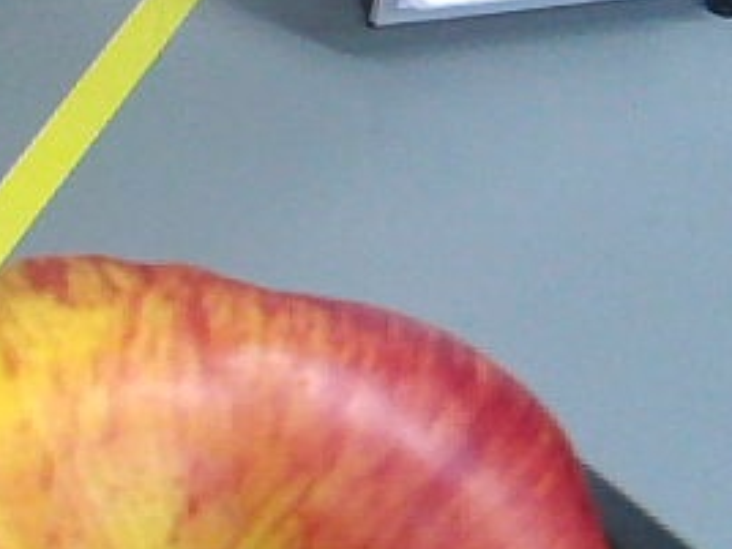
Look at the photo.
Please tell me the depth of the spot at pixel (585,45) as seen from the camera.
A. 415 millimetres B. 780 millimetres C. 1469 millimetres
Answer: C. 1469 millimetres
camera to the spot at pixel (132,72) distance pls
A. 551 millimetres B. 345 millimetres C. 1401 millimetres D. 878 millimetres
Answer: C. 1401 millimetres
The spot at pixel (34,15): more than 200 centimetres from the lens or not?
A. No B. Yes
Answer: A. No
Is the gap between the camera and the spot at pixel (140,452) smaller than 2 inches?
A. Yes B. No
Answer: B. No
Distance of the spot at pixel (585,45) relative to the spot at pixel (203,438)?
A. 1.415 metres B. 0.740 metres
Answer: A. 1.415 metres
